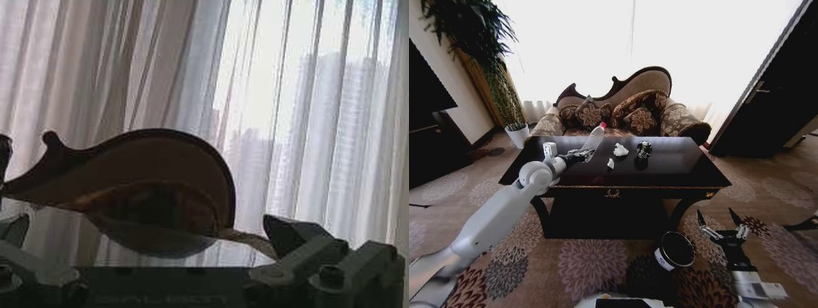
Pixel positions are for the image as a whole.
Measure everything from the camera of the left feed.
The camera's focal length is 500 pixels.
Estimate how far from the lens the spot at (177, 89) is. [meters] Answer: 2.721 m
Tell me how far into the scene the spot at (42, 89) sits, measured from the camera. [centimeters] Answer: 252.8 cm
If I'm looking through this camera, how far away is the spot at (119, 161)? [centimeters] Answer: 199.1 cm
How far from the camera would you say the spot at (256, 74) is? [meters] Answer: 2.813 m
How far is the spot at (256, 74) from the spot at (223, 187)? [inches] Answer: 37.8 in
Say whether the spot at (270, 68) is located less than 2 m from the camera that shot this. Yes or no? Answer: No
